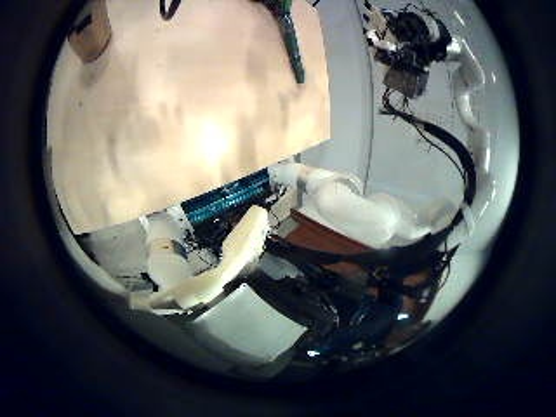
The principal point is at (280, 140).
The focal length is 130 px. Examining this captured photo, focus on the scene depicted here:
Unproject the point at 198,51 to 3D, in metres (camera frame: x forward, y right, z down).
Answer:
(0.244, -0.195, -0.216)

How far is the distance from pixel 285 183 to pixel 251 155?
0.600ft

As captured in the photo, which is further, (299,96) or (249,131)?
(299,96)

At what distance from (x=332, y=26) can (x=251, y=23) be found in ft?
3.354

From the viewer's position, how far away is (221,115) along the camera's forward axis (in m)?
0.313

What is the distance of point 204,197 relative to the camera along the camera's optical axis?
370 millimetres

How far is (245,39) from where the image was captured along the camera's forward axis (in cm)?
31.8

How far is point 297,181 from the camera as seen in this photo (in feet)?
1.423

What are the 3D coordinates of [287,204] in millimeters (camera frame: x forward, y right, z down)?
(1646, 101, 842)

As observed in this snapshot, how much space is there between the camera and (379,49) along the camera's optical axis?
0.165 metres

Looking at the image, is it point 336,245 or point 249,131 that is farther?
point 336,245

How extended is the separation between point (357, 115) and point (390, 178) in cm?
61.4

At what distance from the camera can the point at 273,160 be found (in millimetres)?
450

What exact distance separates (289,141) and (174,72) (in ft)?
1.361

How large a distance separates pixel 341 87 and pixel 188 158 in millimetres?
1176

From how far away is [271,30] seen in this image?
37.2 centimetres

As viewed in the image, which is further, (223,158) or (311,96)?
(311,96)

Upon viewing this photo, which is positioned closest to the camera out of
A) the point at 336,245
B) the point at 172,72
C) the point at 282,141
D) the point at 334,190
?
the point at 172,72

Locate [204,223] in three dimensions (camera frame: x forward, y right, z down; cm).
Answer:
(35.4, -25.3, 27.6)

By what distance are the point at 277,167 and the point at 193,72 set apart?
0.419 m

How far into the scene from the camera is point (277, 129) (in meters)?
0.445

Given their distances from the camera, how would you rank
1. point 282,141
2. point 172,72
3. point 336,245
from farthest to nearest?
1. point 336,245
2. point 282,141
3. point 172,72

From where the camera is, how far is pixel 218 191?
0.393 meters
